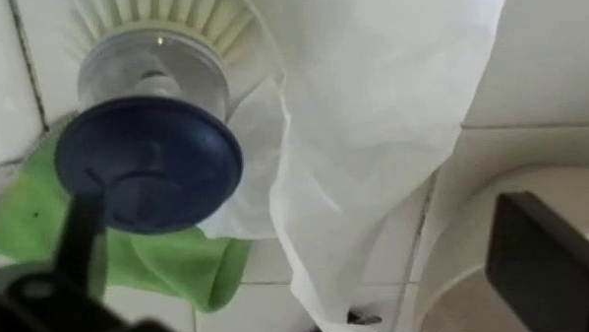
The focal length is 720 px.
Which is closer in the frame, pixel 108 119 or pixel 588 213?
pixel 108 119

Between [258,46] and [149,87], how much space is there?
0.048 m

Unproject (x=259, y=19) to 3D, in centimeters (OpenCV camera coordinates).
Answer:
(-1.3, -5.4, 26.5)

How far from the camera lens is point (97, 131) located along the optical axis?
20.5cm

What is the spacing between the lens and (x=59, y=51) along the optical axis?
265 mm

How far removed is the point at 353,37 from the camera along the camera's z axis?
0.276 meters

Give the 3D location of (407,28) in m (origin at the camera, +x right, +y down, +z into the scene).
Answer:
(0.040, -0.050, 0.270)

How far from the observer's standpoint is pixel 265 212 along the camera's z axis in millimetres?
337

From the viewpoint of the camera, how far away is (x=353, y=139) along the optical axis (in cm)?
31.4

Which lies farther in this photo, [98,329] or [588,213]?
[588,213]

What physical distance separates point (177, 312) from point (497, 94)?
20.7cm

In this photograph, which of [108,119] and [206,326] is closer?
[108,119]

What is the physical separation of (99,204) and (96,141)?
66 millimetres

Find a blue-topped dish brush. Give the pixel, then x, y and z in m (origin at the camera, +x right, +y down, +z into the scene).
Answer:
(149, 165), at (-0.043, 0.000, 0.211)

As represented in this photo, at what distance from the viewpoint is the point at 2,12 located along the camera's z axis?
25.0 cm

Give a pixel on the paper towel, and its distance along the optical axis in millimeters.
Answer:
(381,41), 278 millimeters

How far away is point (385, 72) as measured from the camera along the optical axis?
288 millimetres

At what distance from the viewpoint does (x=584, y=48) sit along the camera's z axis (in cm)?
29.2

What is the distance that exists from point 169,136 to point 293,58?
8.8cm
